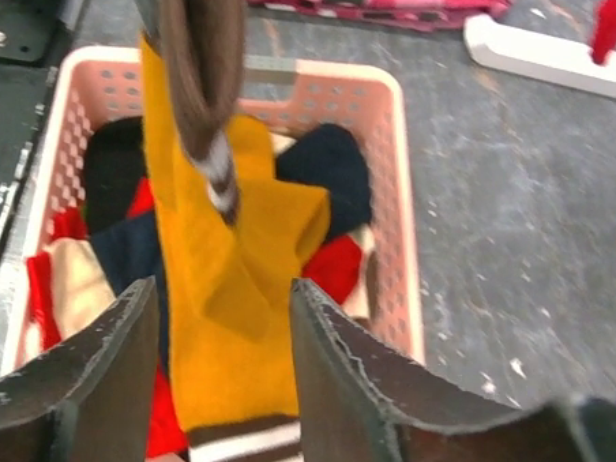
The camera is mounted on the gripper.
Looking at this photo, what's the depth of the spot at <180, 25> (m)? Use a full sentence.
Seen from the camera, the spot at <180, 25> lies at a depth of 0.132 m.

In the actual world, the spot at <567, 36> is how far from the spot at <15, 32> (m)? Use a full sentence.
The spot at <567, 36> and the spot at <15, 32> sit about 0.461 m from each other.

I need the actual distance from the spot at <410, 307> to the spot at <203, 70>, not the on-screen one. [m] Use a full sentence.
The actual distance between the spot at <410, 307> and the spot at <203, 70> is close to 0.215 m.

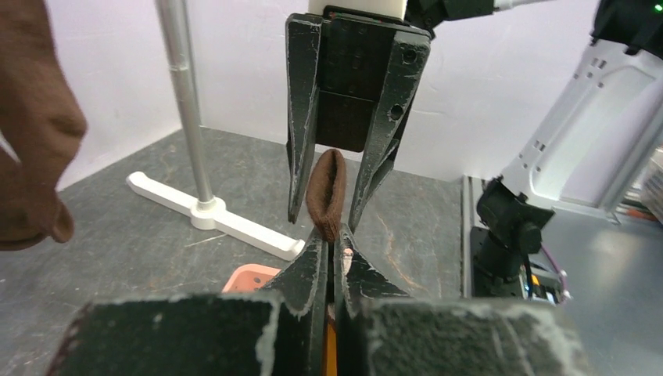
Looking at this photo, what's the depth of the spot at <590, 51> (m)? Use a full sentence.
Seen from the camera, the spot at <590, 51> lies at a depth of 0.373 m.

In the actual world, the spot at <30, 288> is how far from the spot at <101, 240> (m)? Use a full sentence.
The spot at <30, 288> and the spot at <101, 240> sit about 0.102 m from each other.

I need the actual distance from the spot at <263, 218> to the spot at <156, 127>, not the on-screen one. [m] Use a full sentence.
The actual distance between the spot at <263, 218> and the spot at <156, 127> is close to 0.434 m.

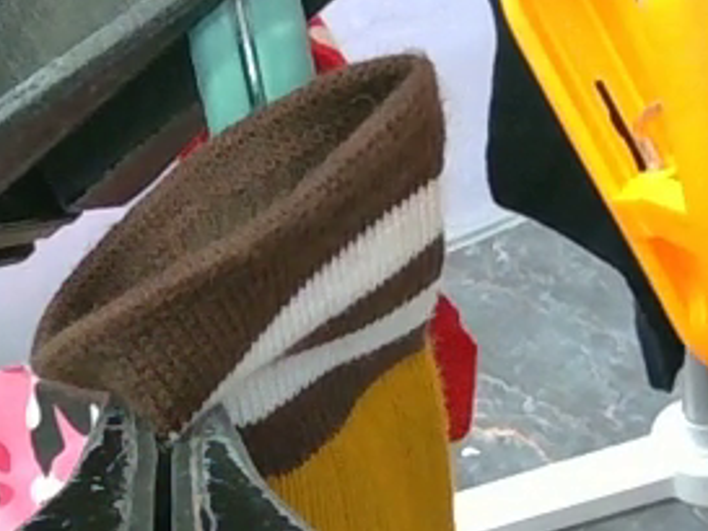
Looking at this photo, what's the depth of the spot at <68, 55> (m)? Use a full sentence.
Seen from the camera, the spot at <68, 55> lies at a depth of 0.132 m.

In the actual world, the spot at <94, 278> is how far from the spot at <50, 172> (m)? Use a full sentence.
The spot at <94, 278> and the spot at <50, 172> sit about 0.054 m from each other.

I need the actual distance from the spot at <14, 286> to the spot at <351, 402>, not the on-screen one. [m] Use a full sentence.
The actual distance between the spot at <14, 286> and the spot at <351, 402> is close to 0.760 m.

